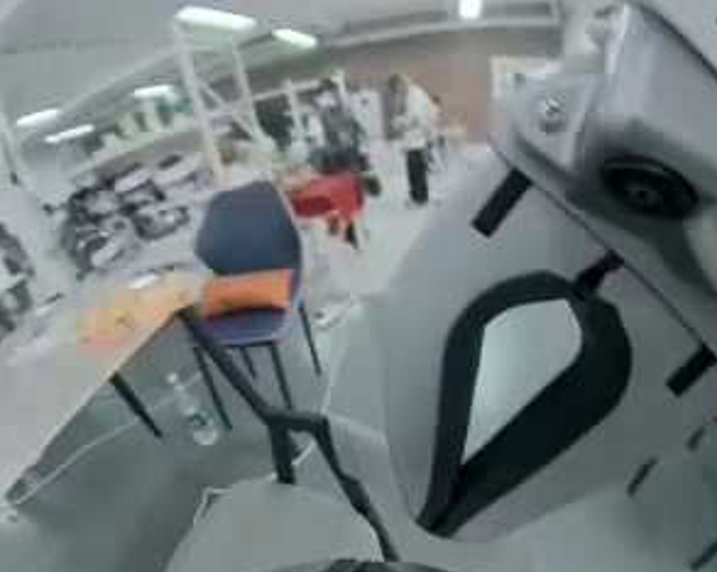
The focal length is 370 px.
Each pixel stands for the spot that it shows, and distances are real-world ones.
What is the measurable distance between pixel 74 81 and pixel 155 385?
4.735m

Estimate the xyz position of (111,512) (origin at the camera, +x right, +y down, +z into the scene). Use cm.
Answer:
(-99.7, 84.2, 110.3)

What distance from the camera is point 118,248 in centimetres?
277.0

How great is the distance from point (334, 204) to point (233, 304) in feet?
5.650

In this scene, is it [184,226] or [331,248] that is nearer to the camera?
[331,248]

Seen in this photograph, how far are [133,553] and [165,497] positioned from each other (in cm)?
24.7

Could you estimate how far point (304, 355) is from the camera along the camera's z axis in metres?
1.811

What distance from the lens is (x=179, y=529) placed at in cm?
102.7

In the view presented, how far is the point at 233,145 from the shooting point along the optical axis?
2.645 meters

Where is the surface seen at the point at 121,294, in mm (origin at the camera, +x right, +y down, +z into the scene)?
(-579, -2, 824)

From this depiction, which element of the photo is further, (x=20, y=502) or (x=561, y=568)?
(x=20, y=502)

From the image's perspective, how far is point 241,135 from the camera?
275.7 centimetres

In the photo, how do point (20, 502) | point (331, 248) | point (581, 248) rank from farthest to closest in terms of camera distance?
point (331, 248), point (20, 502), point (581, 248)

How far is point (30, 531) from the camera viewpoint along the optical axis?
1006mm

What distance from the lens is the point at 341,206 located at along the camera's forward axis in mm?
2991

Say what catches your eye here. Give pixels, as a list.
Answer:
- chair seat [231,526]

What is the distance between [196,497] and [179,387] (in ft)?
1.389

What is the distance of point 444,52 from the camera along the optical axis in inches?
241.77
